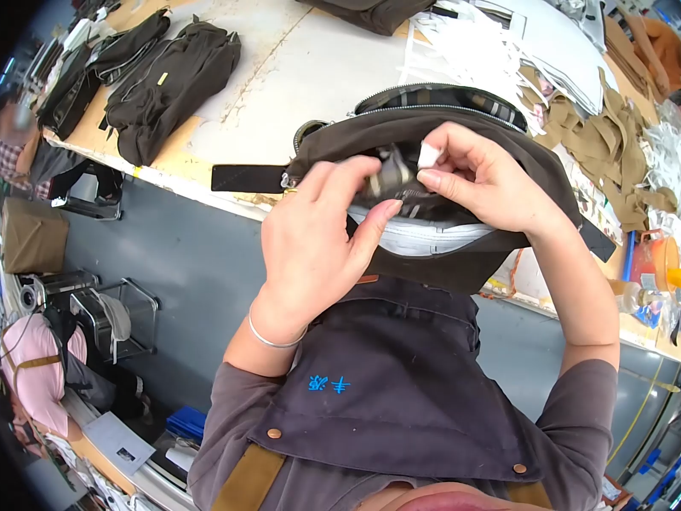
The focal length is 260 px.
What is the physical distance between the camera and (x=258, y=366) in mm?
262

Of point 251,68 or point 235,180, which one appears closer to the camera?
point 235,180

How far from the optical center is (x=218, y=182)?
175 millimetres

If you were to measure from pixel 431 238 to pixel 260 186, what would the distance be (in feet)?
0.543

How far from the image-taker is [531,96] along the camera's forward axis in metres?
0.323

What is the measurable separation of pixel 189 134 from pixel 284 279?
36.8 centimetres

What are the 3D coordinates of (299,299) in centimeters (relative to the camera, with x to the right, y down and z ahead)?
(-2.9, 3.1, 18.6)

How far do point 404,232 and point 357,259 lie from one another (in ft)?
0.250

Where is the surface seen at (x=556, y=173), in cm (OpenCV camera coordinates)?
(20.8, -8.0, 18.2)

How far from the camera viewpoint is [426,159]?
0.200 metres

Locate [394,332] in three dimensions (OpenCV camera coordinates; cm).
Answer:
(6.4, 9.3, 30.3)

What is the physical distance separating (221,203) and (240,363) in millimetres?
261

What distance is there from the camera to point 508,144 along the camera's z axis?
0.179 m

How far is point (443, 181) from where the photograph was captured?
19.6 centimetres

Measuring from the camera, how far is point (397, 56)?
1.161 feet

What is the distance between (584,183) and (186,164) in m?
0.738

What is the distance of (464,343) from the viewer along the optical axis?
358 mm

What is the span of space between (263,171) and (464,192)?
6.15 inches

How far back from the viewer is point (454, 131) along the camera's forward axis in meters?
0.176
